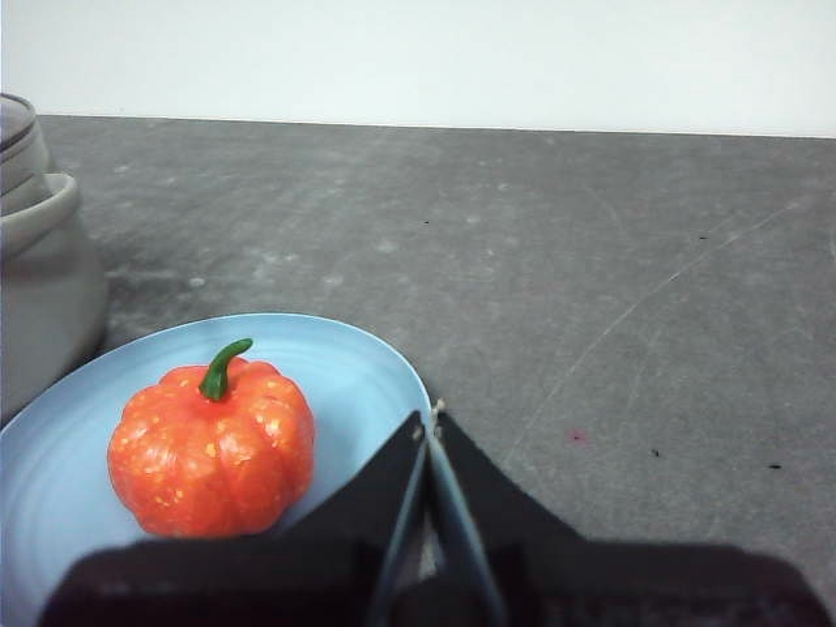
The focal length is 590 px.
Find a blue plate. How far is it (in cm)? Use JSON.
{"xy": [52, 443], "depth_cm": 29.0}
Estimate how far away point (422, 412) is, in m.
0.280
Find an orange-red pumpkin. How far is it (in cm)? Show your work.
Position in the image: (210, 448)
Opposite edges: (109, 447), (312, 447)
Span in pixels = 312 − 109 = 203 px
True span ≈ 7.7 cm
Distance from the camera = focal length × true span / span in pixels = 590 × 7.7 / 203 = 22.4 cm
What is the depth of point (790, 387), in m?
0.316
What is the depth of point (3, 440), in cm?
27.3
